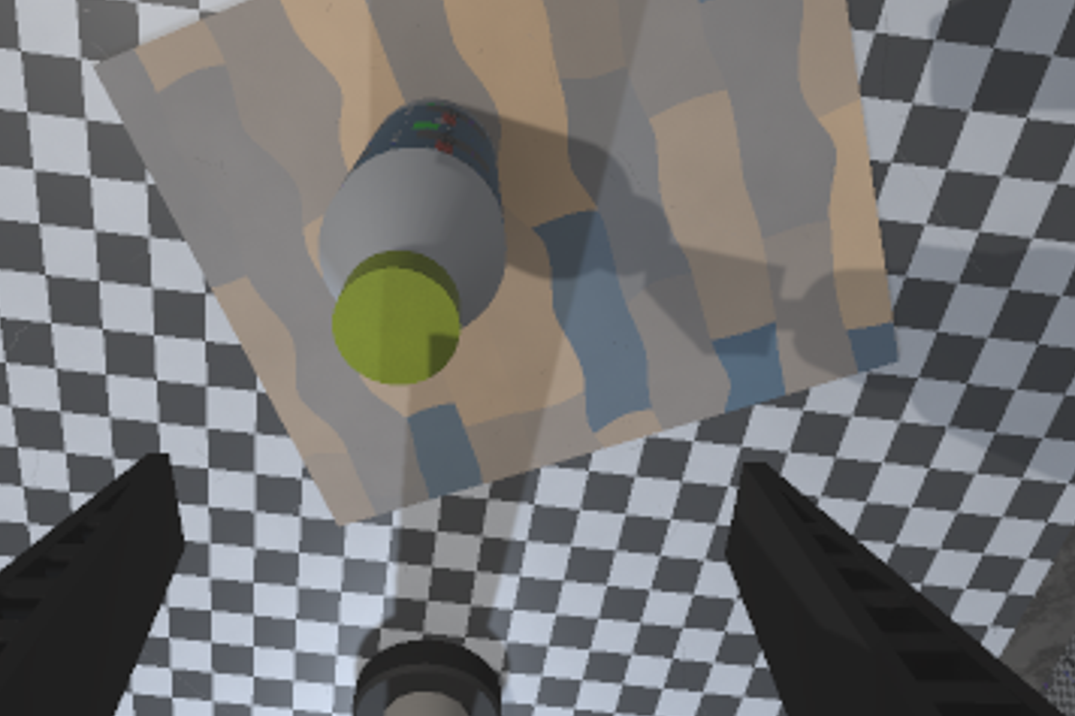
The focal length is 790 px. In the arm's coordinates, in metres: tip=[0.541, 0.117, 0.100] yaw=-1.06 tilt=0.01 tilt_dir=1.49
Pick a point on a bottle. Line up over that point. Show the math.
Bottle: at (418, 216)
Going straight down, the gripper lands at: (463, 280)
Gap right in the picture ≈ -0.012 m
Gap up in the picture ≈ 0.015 m
Picture right, in the arm's axes = (cos(yaw), sin(yaw)) = (cos(-1.06), sin(-1.06)) = (0.489, -0.872)
Picture up, in the arm's axes = (-sin(yaw), cos(yaw)) = (0.872, 0.489)
Move = gap right × picture right + gap up × picture up = -0.012 × (0.489, -0.872) + 0.015 × (0.872, 0.489) = (0.007, 0.018) m
New position = tip + move = (0.541, 0.117) + (0.007, 0.018) = (0.548, 0.135) m
Distance to move = √(0.007² + 0.018²) = 0.019 m
Lined up before the move (within 0.02 m)? 0.019 < 0.02, so yes
